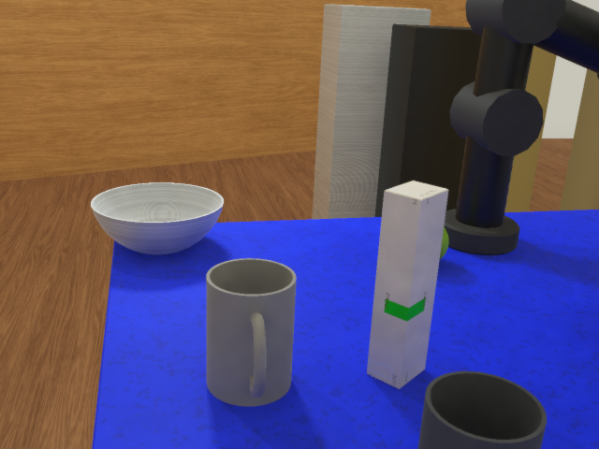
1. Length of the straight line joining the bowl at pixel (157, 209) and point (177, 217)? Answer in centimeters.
about 3.3 cm
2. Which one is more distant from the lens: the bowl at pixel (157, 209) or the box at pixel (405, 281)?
the bowl
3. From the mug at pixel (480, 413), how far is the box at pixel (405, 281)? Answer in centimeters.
about 13.3 cm
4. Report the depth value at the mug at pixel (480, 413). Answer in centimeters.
about 46.5 cm
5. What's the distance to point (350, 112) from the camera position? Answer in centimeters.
about 286.0 cm
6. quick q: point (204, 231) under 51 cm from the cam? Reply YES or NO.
NO
